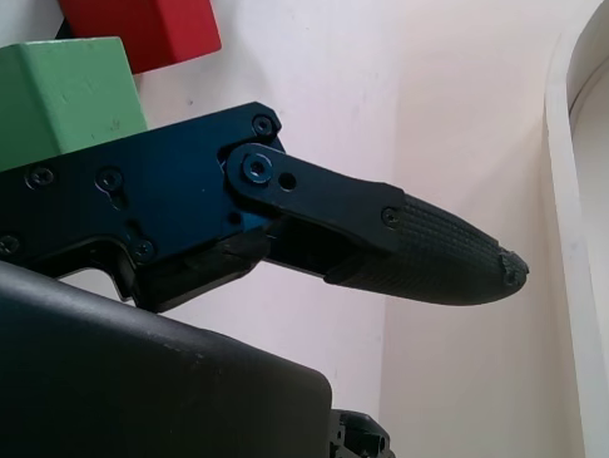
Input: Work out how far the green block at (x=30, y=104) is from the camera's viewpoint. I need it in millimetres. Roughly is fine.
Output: 146 millimetres
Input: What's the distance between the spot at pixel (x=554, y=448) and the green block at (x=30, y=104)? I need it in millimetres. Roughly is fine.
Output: 703 millimetres
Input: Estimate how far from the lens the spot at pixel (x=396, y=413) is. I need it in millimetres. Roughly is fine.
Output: 655 millimetres
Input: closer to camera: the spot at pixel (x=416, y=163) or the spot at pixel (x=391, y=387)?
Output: the spot at pixel (x=391, y=387)
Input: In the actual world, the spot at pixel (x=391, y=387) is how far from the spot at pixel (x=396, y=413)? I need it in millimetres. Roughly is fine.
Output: 35 millimetres
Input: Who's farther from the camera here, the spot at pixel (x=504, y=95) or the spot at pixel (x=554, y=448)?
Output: the spot at pixel (x=504, y=95)
